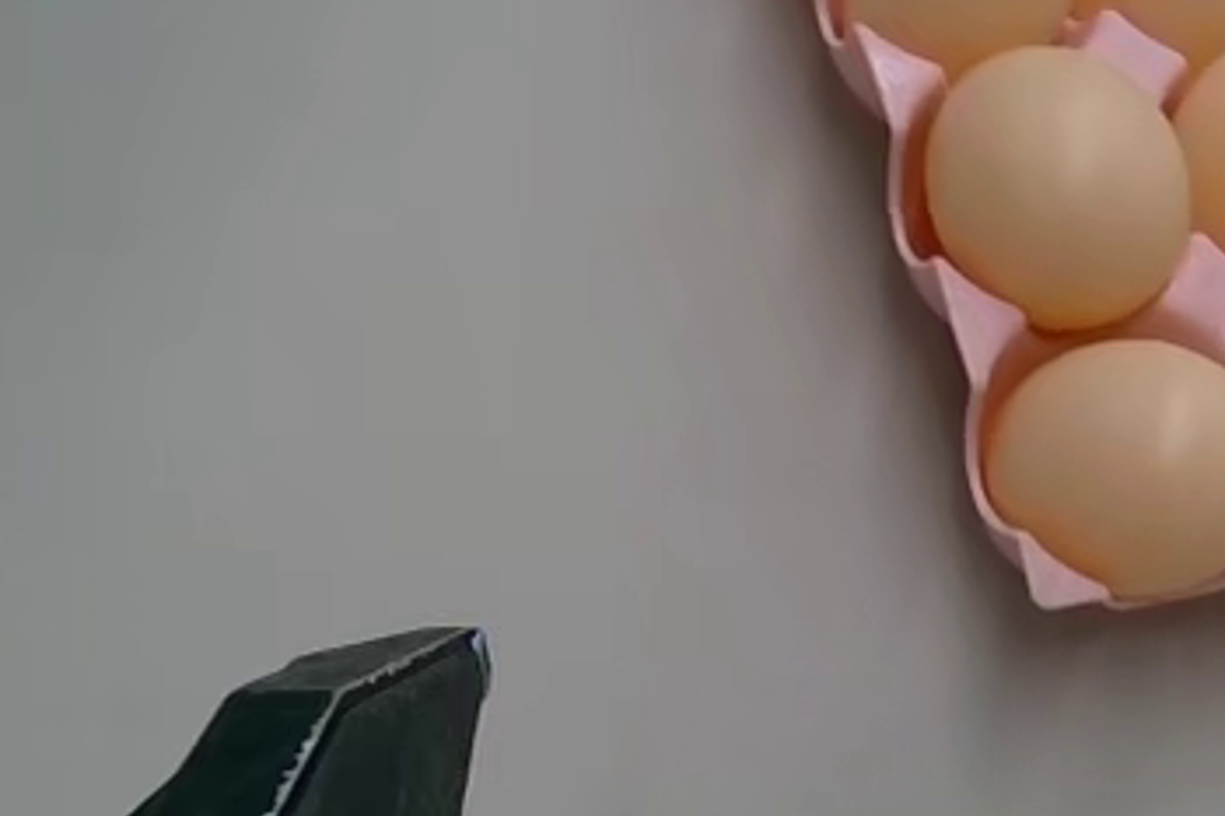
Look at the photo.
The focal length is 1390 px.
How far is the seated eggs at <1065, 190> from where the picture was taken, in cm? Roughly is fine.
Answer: The camera is 21 cm from the seated eggs at <1065, 190>.
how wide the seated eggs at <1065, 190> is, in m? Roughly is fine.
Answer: It measures about 0.05 m.
